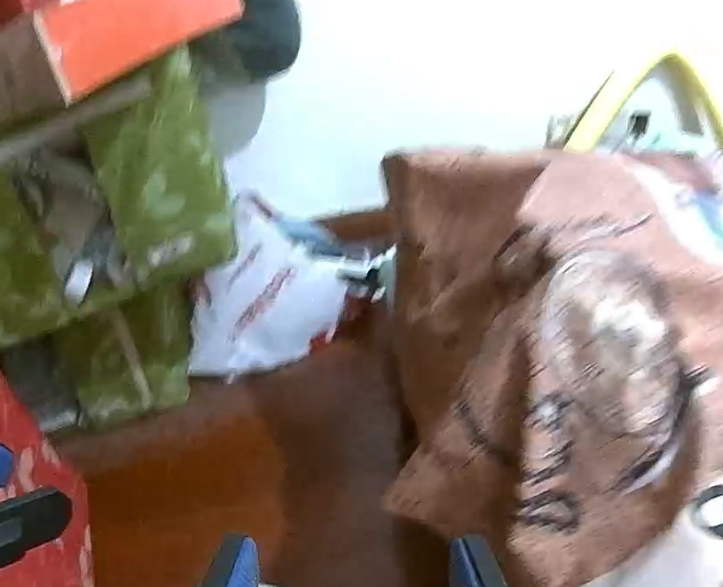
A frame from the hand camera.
the surface at [347, 440]–the surface at [195, 176] distance: 48.4 cm
depth to the surface at [86, 584]: 63.1 cm
the surface at [340, 494] camera distance: 78.9 cm
the surface at [612, 506] z distance from camera: 31.9 cm
